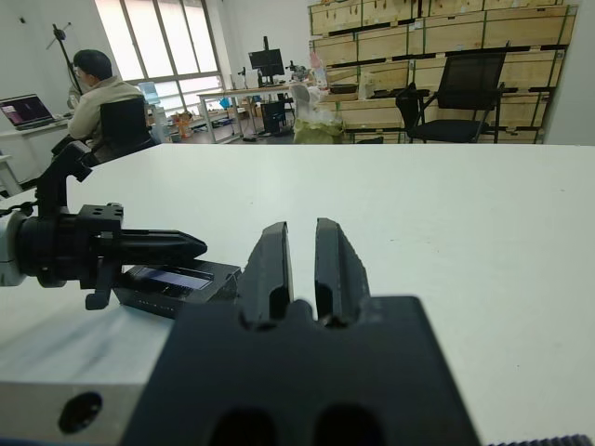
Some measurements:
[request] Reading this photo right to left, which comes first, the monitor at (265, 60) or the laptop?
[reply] the monitor
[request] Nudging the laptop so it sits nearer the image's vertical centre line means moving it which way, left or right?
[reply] right
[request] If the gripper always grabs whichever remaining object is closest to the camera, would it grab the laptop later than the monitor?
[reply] no
